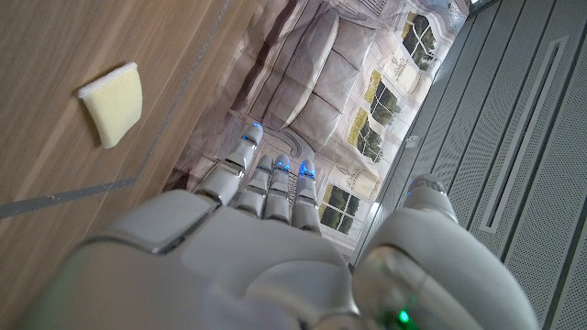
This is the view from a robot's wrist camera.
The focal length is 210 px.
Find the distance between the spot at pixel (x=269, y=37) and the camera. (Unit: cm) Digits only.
76.8

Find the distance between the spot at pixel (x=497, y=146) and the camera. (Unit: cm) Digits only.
132.3

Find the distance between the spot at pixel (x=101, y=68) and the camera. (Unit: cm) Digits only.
24.7

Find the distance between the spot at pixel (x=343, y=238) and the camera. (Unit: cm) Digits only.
93.8

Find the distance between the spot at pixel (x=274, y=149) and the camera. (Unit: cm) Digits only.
83.5

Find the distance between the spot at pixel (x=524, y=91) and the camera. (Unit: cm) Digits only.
133.7

